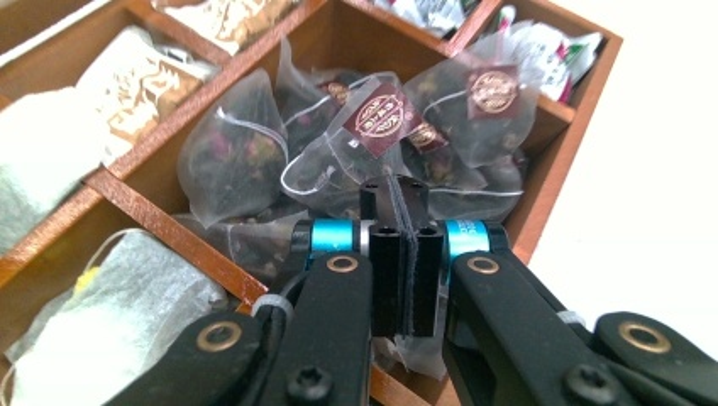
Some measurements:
1. From the camera, how far is pixel (342, 21) in m?
roughly 0.173 m
2. How far is pixel (644, 224) from where the picture was taken in m?
roughly 0.194 m
3. quick q: pixel (160, 183) under 0.24 m from the cam? Answer yes or no.
yes
4. Does the camera see pixel (131, 224) from a shorter distance than pixel (322, 98)? Answer yes or no.
yes
